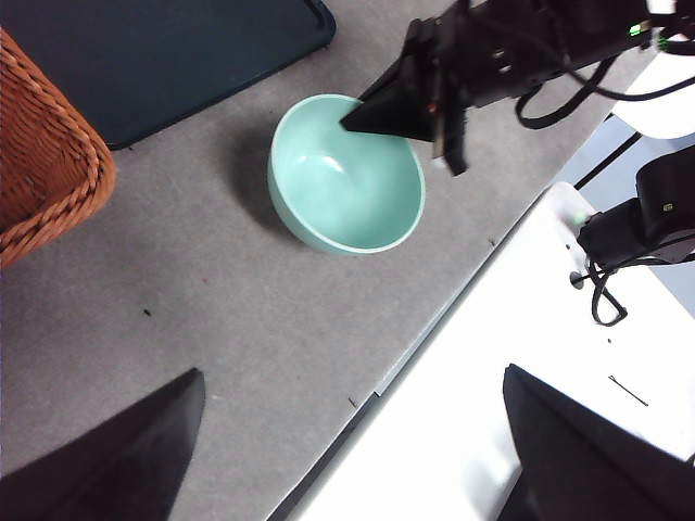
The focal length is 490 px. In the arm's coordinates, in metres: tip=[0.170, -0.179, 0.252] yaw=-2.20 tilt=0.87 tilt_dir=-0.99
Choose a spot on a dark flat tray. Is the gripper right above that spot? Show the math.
Dark flat tray: pixel (164, 55)
Where the gripper would land: (220, 449)
Gap right in the image ≈ -0.078 m
Gap up in the image ≈ 0.288 m
Image right, in the arm's axes = (cos(yaw), sin(yaw)) = (cos(-2.20), sin(-2.20)) = (-0.589, -0.808)
Image up, in the arm's axes = (-sin(yaw), cos(yaw)) = (0.808, -0.589)
Move = gap right * image right + gap up * image up = -0.078 * (-0.589, -0.808) + 0.288 * (0.808, -0.589) = (0.279, -0.107) m
New position = tip + move = (0.170, -0.179) + (0.279, -0.107) = (0.449, -0.286) m
Distance to move = sqrt(0.279^2 + (-0.107)^2) = 0.299 m
Lined up (within 0.02 m)? 0.299 >= 0.02, so no
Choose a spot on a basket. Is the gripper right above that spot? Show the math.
Basket: pixel (45, 162)
Where the gripper would land: (220, 449)
Gap right in the image ≈ -0.129 m
Gap up in the image ≈ 0.158 m
Image right, in the arm's axes = (cos(yaw), sin(yaw)) = (cos(-2.20), sin(-2.20)) = (-0.589, -0.808)
Image up, in the arm's axes = (-sin(yaw), cos(yaw)) = (0.808, -0.589)
Move = gap right * image right + gap up * image up = -0.129 * (-0.589, -0.808) + 0.158 * (0.808, -0.589) = (0.204, 0.011) m
New position = tip + move = (0.170, -0.179) + (0.204, 0.011) = (0.374, -0.168) m
Distance to move = sqrt(0.204^2 + 0.011^2) = 0.204 m
Lined up (within 0.02 m)? 0.204 >= 0.02, so no
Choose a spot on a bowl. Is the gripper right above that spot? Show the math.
Bowl: pixel (348, 173)
Where the gripper would land: (220, 449)
Gap right in the image ≈ 0.078 m
Gap up in the image ≈ 0.219 m
Image right, in the arm's axes = (cos(yaw), sin(yaw)) = (cos(-2.20), sin(-2.20)) = (-0.589, -0.808)
Image up, in the arm's axes = (-sin(yaw), cos(yaw)) = (0.808, -0.589)
Move = gap right * image right + gap up * image up = 0.078 * (-0.589, -0.808) + 0.219 * (0.808, -0.589) = (0.131, -0.192) m
New position = tip + move = (0.170, -0.179) + (0.131, -0.192) = (0.301, -0.371) m
Distance to move = sqrt(0.131^2 + (-0.192)^2) = 0.232 m
Lined up (within 0.02 m)? 0.232 >= 0.02, so no
